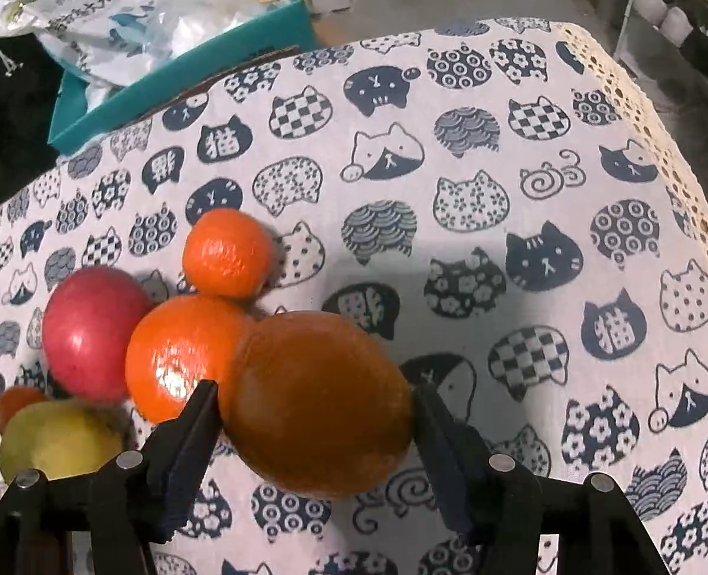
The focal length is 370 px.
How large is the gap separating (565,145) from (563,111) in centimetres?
2.9

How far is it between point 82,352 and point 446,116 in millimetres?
234

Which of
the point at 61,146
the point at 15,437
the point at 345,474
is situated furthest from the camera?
the point at 61,146

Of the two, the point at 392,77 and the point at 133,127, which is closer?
the point at 392,77

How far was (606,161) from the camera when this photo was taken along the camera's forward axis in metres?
0.165

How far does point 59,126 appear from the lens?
1.075 ft

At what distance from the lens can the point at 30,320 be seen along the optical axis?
0.207 meters

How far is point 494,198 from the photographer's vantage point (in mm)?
185

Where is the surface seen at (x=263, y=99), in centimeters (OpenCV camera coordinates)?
(-5.6, -12.4, 21.3)

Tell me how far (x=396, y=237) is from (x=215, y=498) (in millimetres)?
166

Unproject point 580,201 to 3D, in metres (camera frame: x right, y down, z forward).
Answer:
(0.122, -0.046, 0.167)

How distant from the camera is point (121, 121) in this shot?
33.4 cm

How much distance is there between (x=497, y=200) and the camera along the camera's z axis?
184 mm

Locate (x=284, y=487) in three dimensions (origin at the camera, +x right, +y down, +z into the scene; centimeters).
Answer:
(-2.0, 6.1, 9.9)

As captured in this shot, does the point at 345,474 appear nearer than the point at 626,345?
Yes

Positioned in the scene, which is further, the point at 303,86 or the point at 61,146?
the point at 61,146

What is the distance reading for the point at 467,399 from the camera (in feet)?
0.513

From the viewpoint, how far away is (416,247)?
187 millimetres

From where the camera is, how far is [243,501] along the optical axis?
154mm

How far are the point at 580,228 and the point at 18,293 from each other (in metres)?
0.403

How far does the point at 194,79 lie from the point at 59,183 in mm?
189

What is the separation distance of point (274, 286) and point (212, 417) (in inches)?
4.06

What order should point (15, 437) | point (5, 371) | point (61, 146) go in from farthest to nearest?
1. point (61, 146)
2. point (5, 371)
3. point (15, 437)
